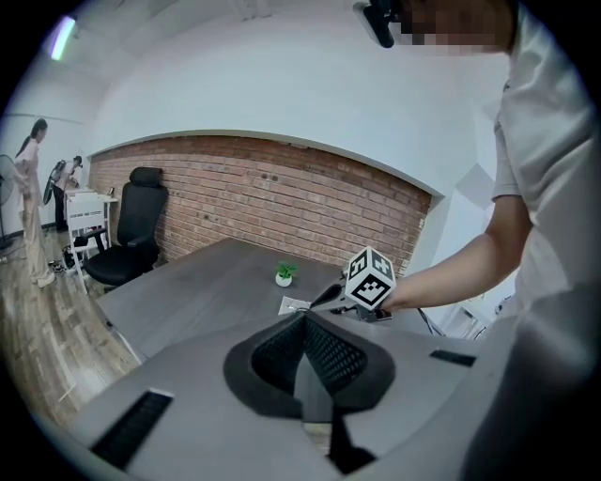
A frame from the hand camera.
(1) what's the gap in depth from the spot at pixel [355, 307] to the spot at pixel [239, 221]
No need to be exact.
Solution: It's 26 inches farther away.
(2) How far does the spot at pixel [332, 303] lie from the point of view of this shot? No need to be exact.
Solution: The camera is 11 inches from the spot at pixel [332, 303].
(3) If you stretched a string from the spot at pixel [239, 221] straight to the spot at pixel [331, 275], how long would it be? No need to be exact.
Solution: About 27 inches.
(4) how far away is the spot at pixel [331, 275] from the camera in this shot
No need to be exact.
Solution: 30 inches.
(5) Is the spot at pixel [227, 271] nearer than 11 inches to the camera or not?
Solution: No
